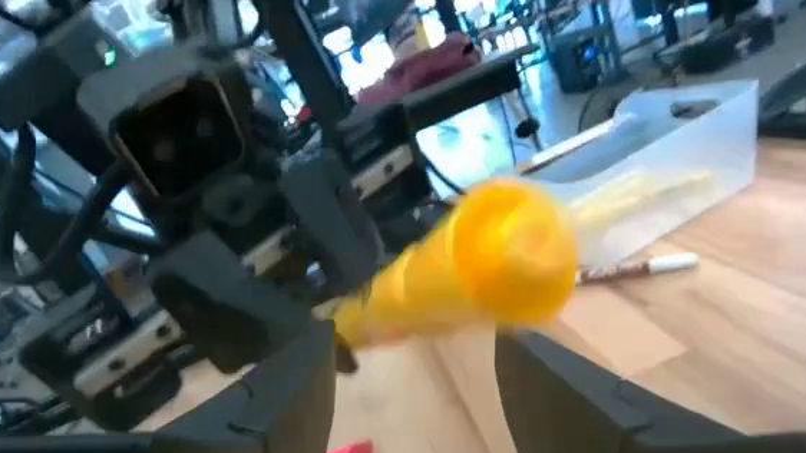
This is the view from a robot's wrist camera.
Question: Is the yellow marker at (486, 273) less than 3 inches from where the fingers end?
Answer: Yes

